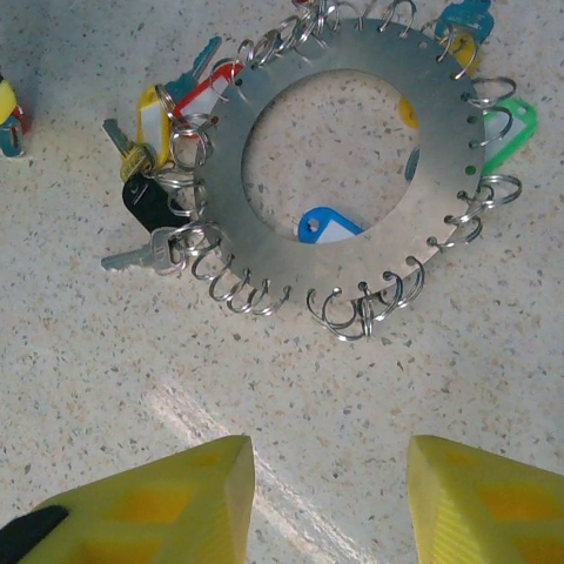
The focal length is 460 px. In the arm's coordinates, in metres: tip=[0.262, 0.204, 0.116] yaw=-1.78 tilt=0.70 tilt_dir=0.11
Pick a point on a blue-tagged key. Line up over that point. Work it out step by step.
Blue-tagged key: pixel (181, 87)
Going straight down, the gripper lands at: (393, 417)
Offset right in the picture ~ -0.109 m
Offset up in the picture ~ 0.173 m
Picture right, in the arm's axes = (cos(yaw), sin(yaw)) = (cos(-1.78), sin(-1.78)) = (-0.208, -0.978)
Picture up, in the arm's axes = (-sin(yaw), cos(yaw)) = (0.978, -0.208)
Move = offset right * picture right + offset up * picture up = -0.109 * (-0.208, -0.978) + 0.173 * (0.978, -0.208) = (0.192, 0.071) m
New position = tip + move = (0.262, 0.204) + (0.192, 0.071) = (0.454, 0.275) m
Distance to move = sqrt(0.192**2 + 0.071**2) = 0.205 m
Lined up to begin with (within 0.02 m)? 0.205 >= 0.02, so no
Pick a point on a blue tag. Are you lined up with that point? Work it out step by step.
Blue tag: pixel (322, 226)
Going straight down, the gripper lands at: (393, 417)
Offset right in the picture ~ -0.028 m
Offset up in the picture ~ 0.084 m
Picture right, in the arm's axes = (cos(yaw), sin(yaw)) = (cos(-1.78), sin(-1.78)) = (-0.208, -0.978)
Picture up, in the arm's axes = (-sin(yaw), cos(yaw)) = (0.978, -0.208)
Move = offset right * picture right + offset up * picture up = -0.028 * (-0.208, -0.978) + 0.084 * (0.978, -0.208) = (0.088, 0.010) m
New position = tip + move = (0.262, 0.204) + (0.088, 0.010) = (0.350, 0.214) m
Distance to move = sqrt(0.088**2 + 0.010**2) = 0.089 m
Lined up (within 0.02 m)? 0.089 >= 0.02, so no
